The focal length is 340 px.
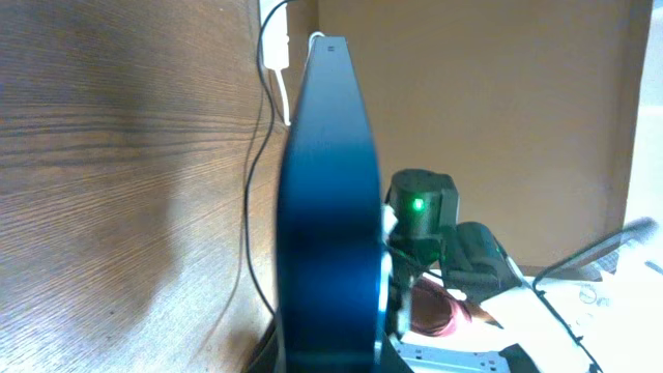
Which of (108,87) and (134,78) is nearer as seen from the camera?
(108,87)

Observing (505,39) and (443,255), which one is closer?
(443,255)

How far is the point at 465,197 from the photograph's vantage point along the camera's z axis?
0.93 m

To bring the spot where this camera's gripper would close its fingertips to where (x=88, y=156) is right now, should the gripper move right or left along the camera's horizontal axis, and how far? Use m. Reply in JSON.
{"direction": "left", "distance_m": 0.155}

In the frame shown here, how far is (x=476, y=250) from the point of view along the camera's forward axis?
0.37m

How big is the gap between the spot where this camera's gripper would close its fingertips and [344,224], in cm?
5.2

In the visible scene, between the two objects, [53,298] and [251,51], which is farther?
[251,51]

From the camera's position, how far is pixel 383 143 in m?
0.95

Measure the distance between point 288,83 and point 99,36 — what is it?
0.44 m

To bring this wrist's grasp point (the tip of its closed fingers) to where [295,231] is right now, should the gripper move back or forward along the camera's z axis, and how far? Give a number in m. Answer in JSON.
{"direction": "back", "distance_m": 0.044}

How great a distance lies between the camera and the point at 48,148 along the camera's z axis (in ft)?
0.62

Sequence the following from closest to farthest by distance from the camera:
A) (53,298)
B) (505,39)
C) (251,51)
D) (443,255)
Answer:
(53,298)
(443,255)
(251,51)
(505,39)

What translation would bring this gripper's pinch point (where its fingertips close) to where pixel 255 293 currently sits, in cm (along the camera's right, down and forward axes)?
(-11.1, 12.2, 39.6)

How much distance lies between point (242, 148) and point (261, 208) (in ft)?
0.35

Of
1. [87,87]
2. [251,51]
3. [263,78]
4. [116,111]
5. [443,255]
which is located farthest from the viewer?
[263,78]

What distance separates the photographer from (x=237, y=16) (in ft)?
1.40

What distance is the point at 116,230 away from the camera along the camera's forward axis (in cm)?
23.7

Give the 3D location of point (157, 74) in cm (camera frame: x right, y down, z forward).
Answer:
(-14.5, -9.4, 27.9)

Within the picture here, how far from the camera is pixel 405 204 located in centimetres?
34.7

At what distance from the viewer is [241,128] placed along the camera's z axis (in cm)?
43.9

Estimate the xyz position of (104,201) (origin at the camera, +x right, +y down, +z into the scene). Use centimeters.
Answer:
(-15.4, 1.0, 22.5)

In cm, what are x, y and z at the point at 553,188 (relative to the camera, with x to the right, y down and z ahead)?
(58.4, 0.2, 87.9)

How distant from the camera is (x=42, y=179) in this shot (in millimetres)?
185

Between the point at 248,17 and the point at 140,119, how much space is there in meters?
0.27

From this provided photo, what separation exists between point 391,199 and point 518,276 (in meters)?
0.17

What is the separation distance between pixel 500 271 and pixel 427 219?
97mm

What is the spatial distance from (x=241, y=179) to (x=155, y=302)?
198 mm
